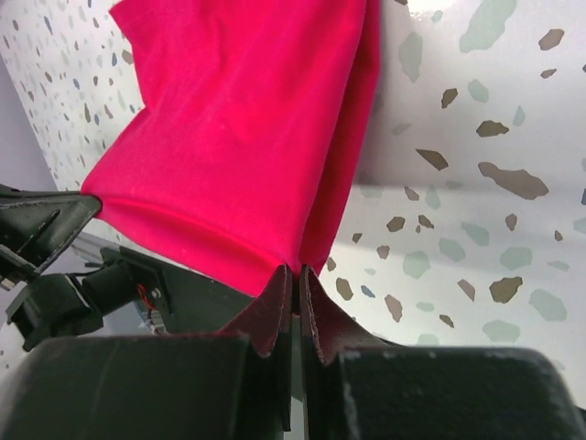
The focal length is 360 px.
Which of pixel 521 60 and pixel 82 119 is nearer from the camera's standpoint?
pixel 521 60

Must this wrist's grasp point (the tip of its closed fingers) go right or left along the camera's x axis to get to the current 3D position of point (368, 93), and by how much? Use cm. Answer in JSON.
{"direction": "right", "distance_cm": 3.7}

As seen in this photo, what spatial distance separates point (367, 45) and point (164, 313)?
45.6 centimetres

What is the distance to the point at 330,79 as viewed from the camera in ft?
0.602

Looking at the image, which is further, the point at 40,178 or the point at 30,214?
the point at 40,178

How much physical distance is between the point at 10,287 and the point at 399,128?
0.329 m

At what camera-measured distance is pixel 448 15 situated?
159 mm

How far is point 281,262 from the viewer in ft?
0.548

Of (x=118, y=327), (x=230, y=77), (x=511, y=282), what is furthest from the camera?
(x=118, y=327)

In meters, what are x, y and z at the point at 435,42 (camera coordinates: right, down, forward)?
(0.063, -0.085, 0.166)

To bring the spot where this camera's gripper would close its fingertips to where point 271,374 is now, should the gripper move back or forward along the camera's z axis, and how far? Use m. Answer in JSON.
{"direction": "back", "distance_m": 0.102}

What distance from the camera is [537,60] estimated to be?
145 millimetres

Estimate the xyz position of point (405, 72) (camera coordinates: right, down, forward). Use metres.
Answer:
(0.053, -0.077, 0.181)

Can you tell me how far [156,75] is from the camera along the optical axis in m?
0.304

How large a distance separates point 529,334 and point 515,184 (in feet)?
0.273

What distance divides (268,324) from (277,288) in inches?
1.09

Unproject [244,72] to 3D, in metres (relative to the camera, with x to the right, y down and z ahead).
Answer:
(-0.035, -0.097, 0.227)

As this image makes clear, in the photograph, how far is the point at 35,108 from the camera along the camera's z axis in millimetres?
585

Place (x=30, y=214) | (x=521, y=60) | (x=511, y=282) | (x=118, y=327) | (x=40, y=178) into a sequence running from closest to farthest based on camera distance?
(x=521, y=60)
(x=511, y=282)
(x=30, y=214)
(x=40, y=178)
(x=118, y=327)

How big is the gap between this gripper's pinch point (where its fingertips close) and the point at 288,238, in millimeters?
21

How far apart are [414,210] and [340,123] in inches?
2.58

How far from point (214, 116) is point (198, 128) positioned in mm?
19

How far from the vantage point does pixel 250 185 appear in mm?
209

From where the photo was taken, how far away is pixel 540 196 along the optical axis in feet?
0.533

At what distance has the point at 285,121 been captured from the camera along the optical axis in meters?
0.215

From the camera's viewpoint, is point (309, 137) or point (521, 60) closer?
point (521, 60)

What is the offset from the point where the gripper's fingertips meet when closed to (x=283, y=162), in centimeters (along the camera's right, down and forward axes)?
(-0.8, -5.3, 5.1)
